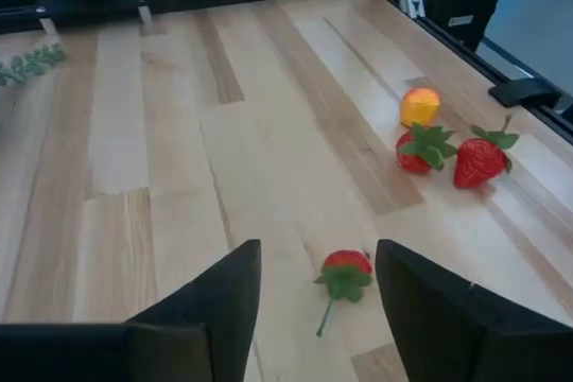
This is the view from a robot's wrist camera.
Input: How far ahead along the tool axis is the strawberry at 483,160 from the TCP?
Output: Around 122 mm forward.
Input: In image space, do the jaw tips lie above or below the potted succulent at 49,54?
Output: The jaw tips appear below the potted succulent at 49,54 in the photo.
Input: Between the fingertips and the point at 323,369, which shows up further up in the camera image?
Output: In the camera image, the fingertips appear further up.
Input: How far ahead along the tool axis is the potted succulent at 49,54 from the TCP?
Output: Around 277 mm forward.
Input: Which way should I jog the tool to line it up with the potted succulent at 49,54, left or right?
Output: left
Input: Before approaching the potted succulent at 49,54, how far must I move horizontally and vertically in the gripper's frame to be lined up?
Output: The gripper should go 260 mm left and 71 mm up.
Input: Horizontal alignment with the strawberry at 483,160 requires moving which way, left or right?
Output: I'd say right.
